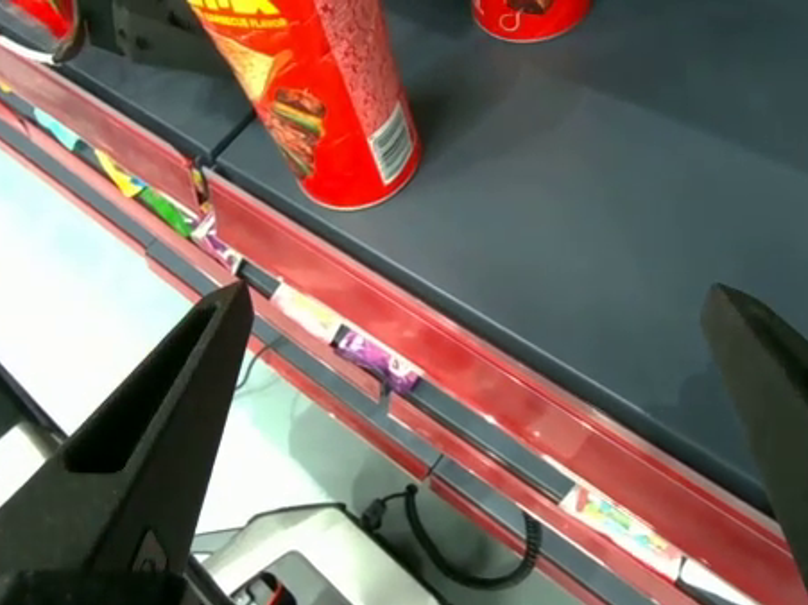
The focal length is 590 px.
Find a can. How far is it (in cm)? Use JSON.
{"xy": [307, 51], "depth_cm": 20.3}
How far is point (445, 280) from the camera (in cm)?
27.1
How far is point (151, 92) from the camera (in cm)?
36.5
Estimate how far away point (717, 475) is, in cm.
22.1
